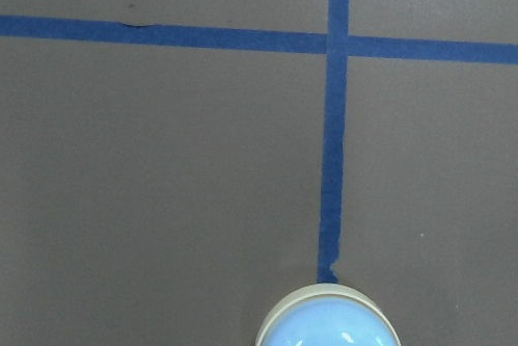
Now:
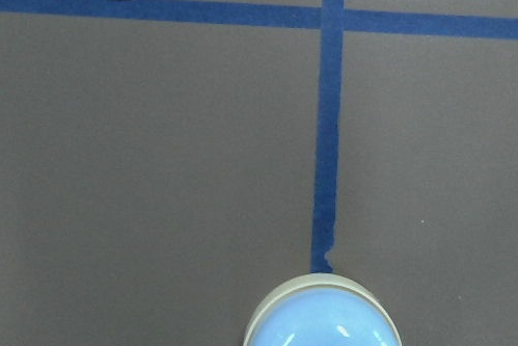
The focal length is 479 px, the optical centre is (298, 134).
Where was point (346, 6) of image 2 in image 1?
[350, 33]
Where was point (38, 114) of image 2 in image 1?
[63, 134]
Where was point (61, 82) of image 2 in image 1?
[85, 104]
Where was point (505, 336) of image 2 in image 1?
[499, 342]
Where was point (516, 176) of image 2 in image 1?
[510, 192]
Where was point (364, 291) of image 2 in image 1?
[368, 300]
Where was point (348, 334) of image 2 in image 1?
[352, 340]
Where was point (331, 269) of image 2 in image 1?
[337, 280]
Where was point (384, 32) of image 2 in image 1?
[386, 57]
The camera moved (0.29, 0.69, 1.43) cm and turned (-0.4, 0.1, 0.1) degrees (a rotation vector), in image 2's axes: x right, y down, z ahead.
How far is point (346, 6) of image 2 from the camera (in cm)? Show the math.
Match in image 1: (350, 33)
Lens distortion: small
Without the rotation = (350, 33) rotated by (0.4, -0.1, -0.1) degrees = (349, 29)
Parallax in y = 29 - 6 = 23 px
Pixels from centre = 29 - 134 = -105 px
Depth = (focal length × move down - pixels from centre × move ahead) / parallax = (479 × 0.69 - (-105) × 1.43) / 23 = (330.51 - (-150.15)) / 23 = 480.66 / 23 = 20.9 cm
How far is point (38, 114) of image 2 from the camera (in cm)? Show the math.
Match in image 1: (63, 134)
Lens distortion: small
Without the rotation = (63, 134) rotated by (0.4, -0.1, -0.1) degrees = (62, 131)
Parallax in x = 62 - 38 = 24 px
Pixels from centre = 62 - 298 = -236 px
Depth = (focal length × move right - pixels from centre × move ahead) / parallax = (479 × 0.29 - (-236) × 1.43) / 24 = (138.91 - (-337.48)) / 24 = 476.39 / 24 = 19.8 cm
